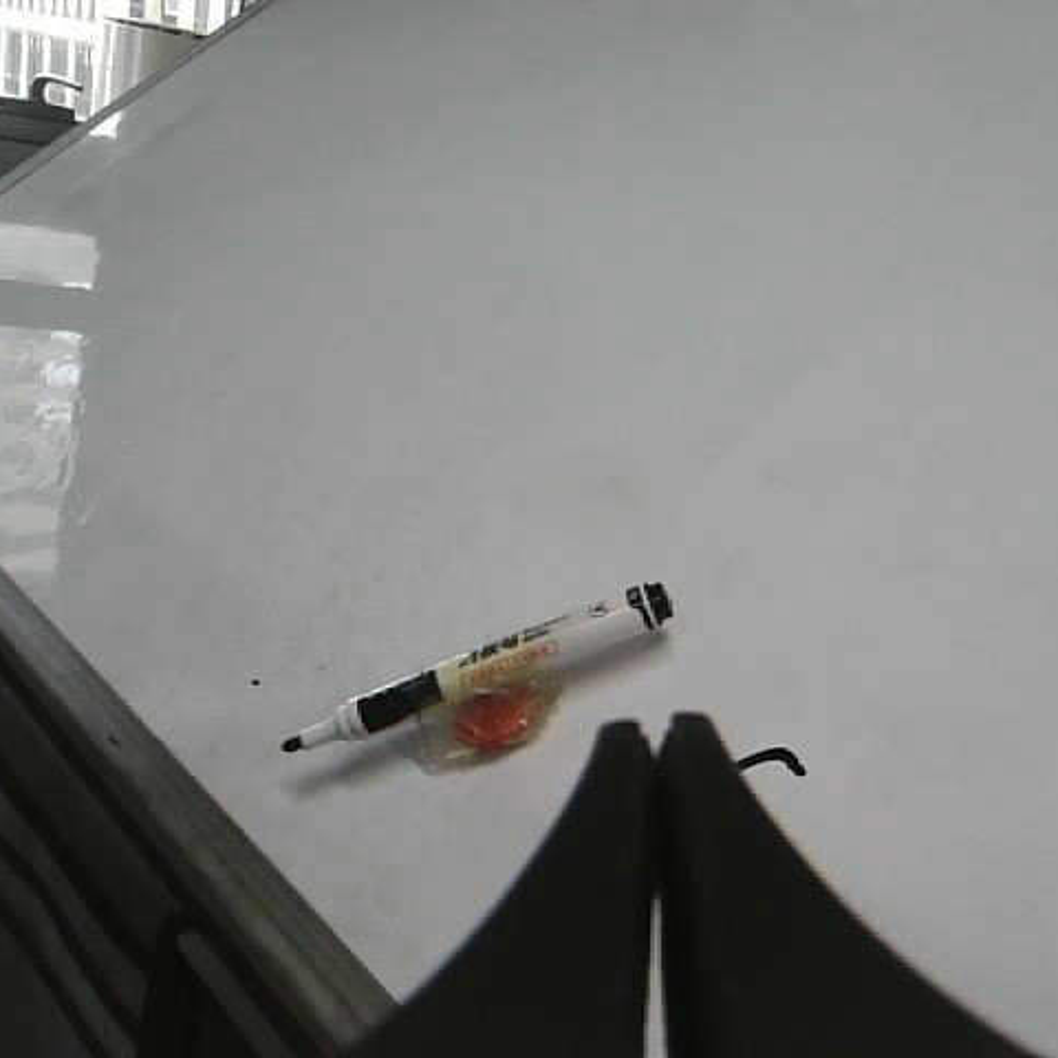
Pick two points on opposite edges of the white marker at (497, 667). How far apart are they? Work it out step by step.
Real size ≈ 14.5 cm
Endpoints: (284, 751), (668, 601)
Size in the image = √((668 - 284)² + (751 - 601)²) = 412 px
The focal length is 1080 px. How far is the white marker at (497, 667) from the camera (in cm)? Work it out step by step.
Depth = focal length · real size / size in the image = 1080 · 14.5 / 412 = 38.0 cm
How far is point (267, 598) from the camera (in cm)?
44.6
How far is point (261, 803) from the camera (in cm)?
38.1
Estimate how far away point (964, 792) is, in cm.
30.5
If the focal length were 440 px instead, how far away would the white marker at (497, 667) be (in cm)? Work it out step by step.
Depth = focal length · real size / size in the image = 440 · 14.5 / 412 = 15.5 cm
